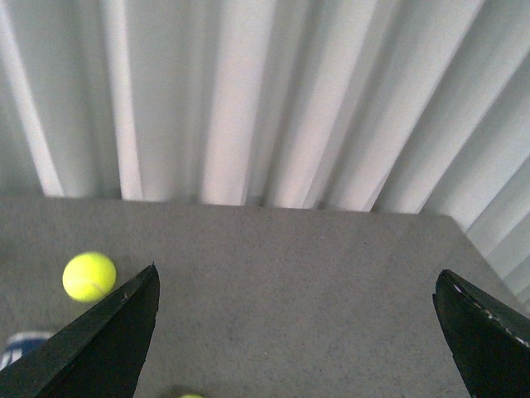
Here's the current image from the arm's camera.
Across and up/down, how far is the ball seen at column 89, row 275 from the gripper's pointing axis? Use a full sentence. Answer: Move the gripper 10 inches to the left and 9 inches down.
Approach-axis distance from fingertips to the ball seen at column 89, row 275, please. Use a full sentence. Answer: The along-axis distance from the fingertips to the ball seen at column 89, row 275 works out to 10 inches.
